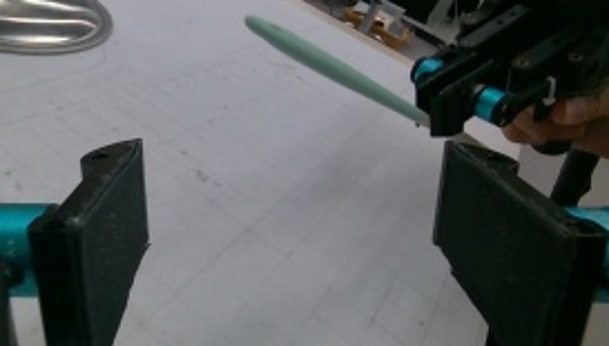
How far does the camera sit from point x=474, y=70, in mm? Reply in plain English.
Along the camera's viewing axis, point x=474, y=70 is 258 mm out.
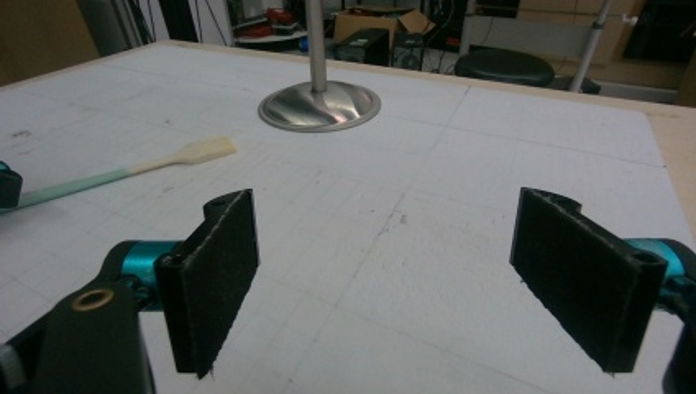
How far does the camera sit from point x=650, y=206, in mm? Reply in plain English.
Along the camera's viewing axis, point x=650, y=206 is 270 mm out.
